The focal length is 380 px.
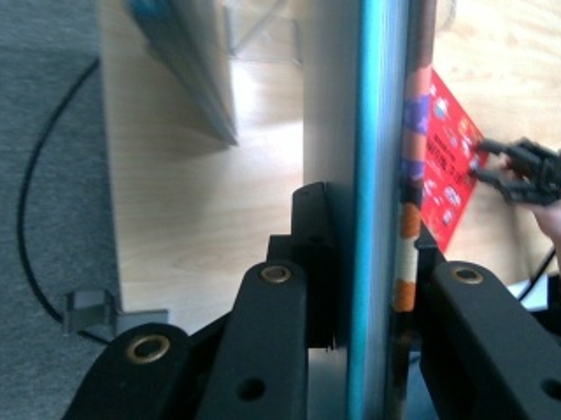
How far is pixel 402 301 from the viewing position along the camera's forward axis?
67 millimetres

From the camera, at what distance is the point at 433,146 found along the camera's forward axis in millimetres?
509

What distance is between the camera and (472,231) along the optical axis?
1.868 ft

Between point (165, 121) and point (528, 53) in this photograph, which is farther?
point (528, 53)

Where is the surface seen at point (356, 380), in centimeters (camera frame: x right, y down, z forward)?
(1.4, 3.2, 7.1)

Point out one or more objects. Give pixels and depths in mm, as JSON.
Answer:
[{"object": "book", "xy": [376, 132], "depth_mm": 62}]

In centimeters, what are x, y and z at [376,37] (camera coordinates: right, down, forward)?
(1.5, -2.8, 5.9)

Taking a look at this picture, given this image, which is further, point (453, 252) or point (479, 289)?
point (453, 252)

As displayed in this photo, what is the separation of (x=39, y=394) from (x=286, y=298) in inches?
41.32

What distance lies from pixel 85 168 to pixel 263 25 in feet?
2.230

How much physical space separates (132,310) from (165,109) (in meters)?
0.187

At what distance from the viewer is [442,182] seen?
20.41 inches

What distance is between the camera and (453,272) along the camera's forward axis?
7.4 centimetres

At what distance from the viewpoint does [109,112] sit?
1.117ft

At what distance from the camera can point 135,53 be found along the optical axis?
347 millimetres

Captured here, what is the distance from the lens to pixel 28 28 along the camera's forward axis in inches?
34.09

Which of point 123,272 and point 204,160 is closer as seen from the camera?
point 123,272

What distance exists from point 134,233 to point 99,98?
2.314 ft
